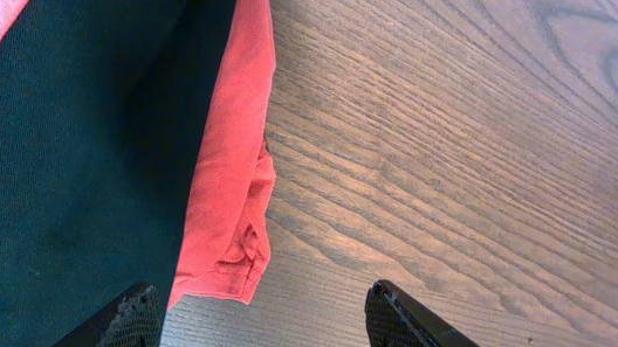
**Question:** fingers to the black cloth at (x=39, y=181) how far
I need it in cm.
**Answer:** 13.0 centimetres

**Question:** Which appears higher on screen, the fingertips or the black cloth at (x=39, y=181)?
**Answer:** the black cloth at (x=39, y=181)

